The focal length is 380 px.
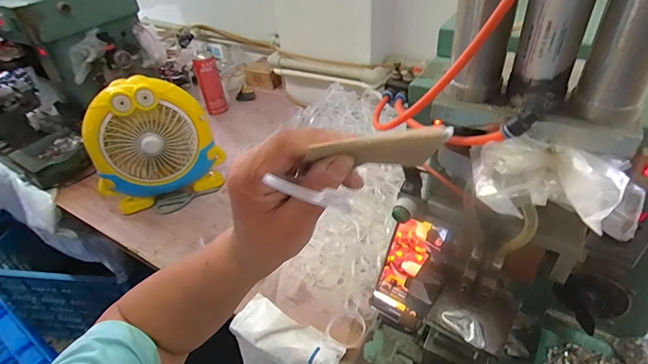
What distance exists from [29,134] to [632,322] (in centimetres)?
132.7

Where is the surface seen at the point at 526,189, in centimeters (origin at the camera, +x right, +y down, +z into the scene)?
(13.2, 0.5, 25.1)

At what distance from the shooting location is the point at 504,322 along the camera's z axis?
1.301 ft

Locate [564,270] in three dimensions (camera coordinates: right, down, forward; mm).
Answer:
(199, 73, 317)

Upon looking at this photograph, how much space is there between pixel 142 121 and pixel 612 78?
31.62 inches

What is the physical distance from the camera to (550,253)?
1.041ft

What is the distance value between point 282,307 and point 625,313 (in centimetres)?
48.2

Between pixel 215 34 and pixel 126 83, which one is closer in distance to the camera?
pixel 126 83

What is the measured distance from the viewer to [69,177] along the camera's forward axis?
962 mm

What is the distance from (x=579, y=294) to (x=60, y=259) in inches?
70.22

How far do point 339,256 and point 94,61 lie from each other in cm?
77.4

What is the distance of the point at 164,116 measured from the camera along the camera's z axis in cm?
80.9

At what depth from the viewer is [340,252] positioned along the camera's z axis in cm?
69.3

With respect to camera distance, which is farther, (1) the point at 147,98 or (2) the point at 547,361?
(1) the point at 147,98

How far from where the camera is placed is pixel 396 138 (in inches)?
7.95

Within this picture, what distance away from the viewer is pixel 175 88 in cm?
77.1

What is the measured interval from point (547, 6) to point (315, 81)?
1015mm

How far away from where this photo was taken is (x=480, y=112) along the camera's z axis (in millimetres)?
279

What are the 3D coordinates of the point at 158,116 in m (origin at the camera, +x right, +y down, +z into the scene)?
(-0.347, -0.137, 0.800)

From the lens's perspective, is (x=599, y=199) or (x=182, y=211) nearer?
(x=599, y=199)

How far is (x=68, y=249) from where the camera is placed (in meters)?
1.01

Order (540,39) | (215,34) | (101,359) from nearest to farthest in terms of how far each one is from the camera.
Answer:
(540,39)
(101,359)
(215,34)

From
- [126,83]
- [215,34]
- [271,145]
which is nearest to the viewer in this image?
[271,145]
